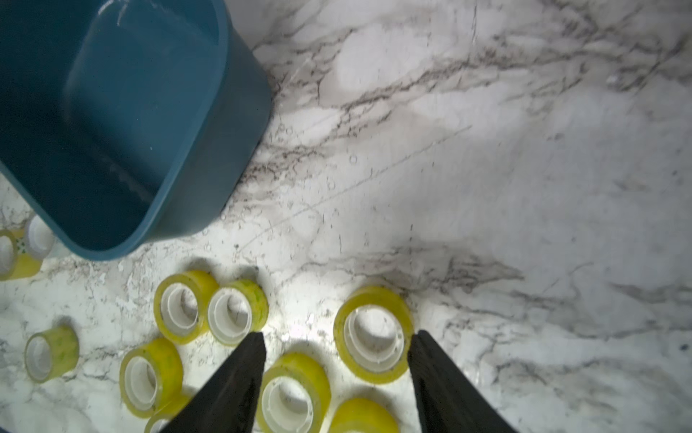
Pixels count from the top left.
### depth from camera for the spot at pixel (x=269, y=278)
18 cm.

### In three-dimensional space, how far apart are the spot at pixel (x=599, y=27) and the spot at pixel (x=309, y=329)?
Estimated: 24 cm.

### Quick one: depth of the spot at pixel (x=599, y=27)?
Looks like 14 cm.

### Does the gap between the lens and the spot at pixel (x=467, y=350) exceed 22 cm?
No

